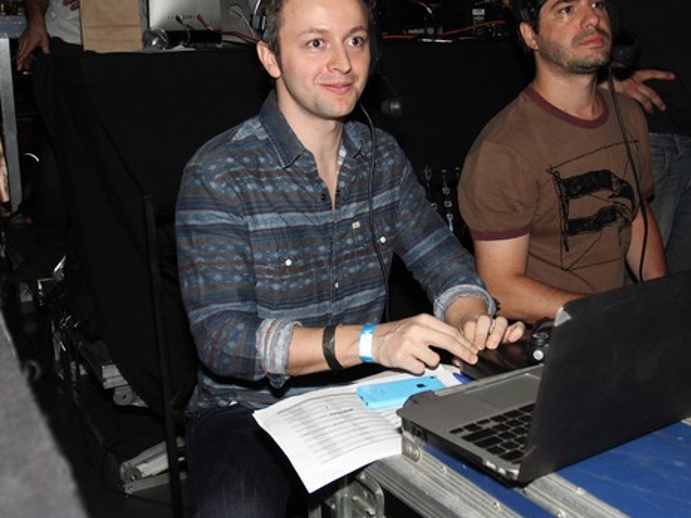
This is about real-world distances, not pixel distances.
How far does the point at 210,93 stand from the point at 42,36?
1.06 m

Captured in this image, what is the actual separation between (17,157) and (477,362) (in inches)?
110

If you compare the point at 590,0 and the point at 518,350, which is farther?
the point at 590,0

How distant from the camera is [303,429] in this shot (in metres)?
1.05

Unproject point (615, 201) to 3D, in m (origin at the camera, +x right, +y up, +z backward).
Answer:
(0.64, 0.14, -2.04)

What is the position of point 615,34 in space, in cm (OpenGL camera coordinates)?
(66, 55, -210)

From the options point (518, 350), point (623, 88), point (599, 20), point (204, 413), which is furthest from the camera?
point (623, 88)

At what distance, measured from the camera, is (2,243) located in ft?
12.3

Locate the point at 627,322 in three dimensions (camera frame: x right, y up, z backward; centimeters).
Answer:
(27, -6, -83)

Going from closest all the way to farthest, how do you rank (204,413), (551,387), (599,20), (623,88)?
(551,387)
(204,413)
(599,20)
(623,88)

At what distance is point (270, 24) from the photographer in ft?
5.46

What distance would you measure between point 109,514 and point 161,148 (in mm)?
983

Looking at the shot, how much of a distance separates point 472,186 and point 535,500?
3.79ft

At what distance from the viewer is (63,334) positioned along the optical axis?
276 centimetres

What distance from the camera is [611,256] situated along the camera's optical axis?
2030mm

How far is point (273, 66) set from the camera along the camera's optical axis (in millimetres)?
1671

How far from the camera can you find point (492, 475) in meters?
0.91

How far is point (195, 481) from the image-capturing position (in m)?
1.44

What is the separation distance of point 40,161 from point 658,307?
108 inches

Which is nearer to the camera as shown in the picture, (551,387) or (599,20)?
(551,387)

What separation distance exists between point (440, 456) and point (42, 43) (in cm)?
261

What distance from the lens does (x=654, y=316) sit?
2.79 feet
